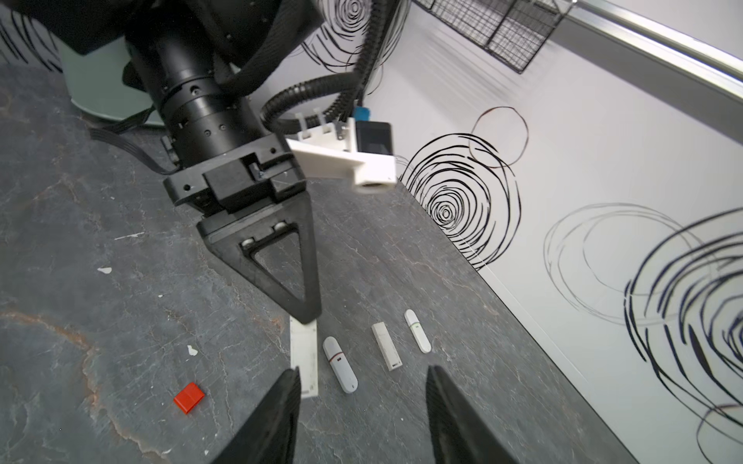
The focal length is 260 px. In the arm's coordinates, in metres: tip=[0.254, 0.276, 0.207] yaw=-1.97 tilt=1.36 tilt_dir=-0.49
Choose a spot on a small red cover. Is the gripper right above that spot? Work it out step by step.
Small red cover: at (189, 397)
Going straight down, the gripper lands: below the image
Error right in the image ~ -0.080 m
Error up in the image ~ 0.042 m
Image right, in the arm's axes = (cos(yaw), sin(yaw)) = (cos(-1.97), sin(-1.97)) = (-0.389, -0.921)
Image up, in the arm's axes = (-sin(yaw), cos(yaw)) = (0.921, -0.389)
Move = error right * image right + error up * image up = -0.080 * (-0.389, -0.921) + 0.042 * (0.921, -0.389) = (0.070, 0.057) m
Target = tip + move = (0.254, 0.276) + (0.070, 0.057) = (0.324, 0.333) m
Distance to move = sqrt(0.070**2 + 0.057**2) = 0.090 m
Lined up (within 0.02 m)? 0.090 >= 0.02, so no
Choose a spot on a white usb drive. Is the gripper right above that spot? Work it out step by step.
White usb drive: at (411, 318)
Going straight down, the gripper lands: below the image
Error right in the image ~ 0.159 m
Error up in the image ~ 0.180 m
Image right, in the arm's axes = (cos(yaw), sin(yaw)) = (cos(-1.97), sin(-1.97)) = (-0.389, -0.921)
Image up, in the arm's axes = (-sin(yaw), cos(yaw)) = (0.921, -0.389)
Move = error right * image right + error up * image up = 0.159 * (-0.389, -0.921) + 0.180 * (0.921, -0.389) = (0.104, -0.216) m
Target = tip + move = (0.254, 0.276) + (0.104, -0.216) = (0.358, 0.060) m
Distance to move = sqrt(0.104**2 + (-0.216)**2) = 0.240 m
Lined up (within 0.02 m)? 0.240 >= 0.02, so no
